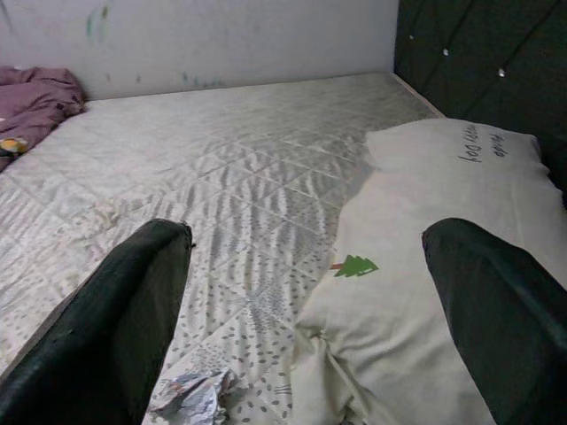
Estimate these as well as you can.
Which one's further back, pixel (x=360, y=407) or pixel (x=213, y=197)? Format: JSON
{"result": "pixel (x=213, y=197)"}

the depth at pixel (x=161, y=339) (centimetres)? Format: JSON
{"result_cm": 8.2}

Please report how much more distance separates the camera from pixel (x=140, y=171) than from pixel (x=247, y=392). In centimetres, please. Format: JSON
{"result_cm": 48.7}

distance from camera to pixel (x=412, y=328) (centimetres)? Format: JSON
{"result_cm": 36.4}

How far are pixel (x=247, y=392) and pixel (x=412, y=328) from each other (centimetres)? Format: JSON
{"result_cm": 21.9}

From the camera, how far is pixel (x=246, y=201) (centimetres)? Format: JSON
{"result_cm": 78.1}

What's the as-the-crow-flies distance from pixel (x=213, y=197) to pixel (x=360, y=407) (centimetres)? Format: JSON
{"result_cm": 52.8}

